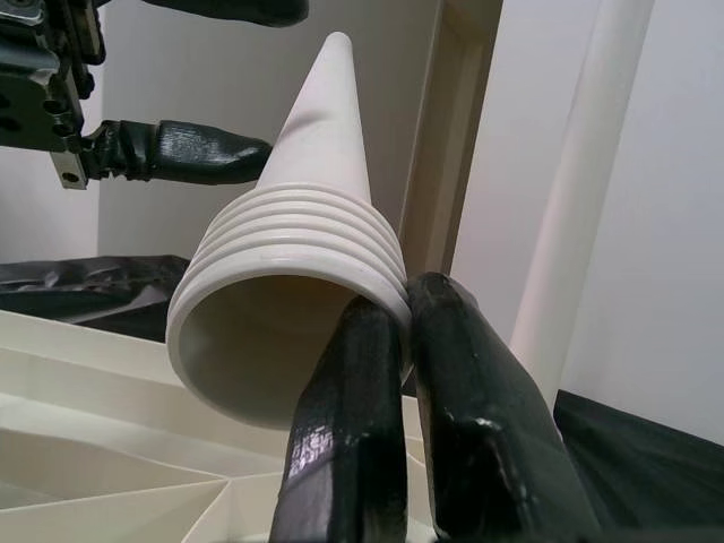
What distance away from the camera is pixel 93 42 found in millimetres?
151

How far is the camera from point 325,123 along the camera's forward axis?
0.534ft

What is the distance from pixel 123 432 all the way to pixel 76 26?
0.25 meters

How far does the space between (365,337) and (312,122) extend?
0.375 feet

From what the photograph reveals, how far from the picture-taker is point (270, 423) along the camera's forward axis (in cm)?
9.7

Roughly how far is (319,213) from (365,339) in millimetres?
30

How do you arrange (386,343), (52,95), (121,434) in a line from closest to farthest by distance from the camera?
(386,343)
(52,95)
(121,434)

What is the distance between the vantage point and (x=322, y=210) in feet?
0.29

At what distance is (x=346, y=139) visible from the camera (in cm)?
15.6

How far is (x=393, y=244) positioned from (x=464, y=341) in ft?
0.12

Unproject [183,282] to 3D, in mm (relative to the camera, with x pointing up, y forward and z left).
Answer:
(-3, 85, 33)

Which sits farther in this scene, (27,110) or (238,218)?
(27,110)

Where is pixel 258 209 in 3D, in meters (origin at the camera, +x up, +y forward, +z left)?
(0.011, 0.090, 0.020)

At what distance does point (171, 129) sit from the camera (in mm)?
177

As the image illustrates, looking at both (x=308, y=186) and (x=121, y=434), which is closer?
(x=308, y=186)

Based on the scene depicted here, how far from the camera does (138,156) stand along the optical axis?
0.569 ft

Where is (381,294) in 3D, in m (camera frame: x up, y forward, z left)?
(-0.005, 0.081, -0.003)

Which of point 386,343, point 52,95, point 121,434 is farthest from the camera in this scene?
point 121,434

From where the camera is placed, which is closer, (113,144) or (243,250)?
(243,250)

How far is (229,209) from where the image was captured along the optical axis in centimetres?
9.6

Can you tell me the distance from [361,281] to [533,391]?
32mm

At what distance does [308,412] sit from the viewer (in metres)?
0.07
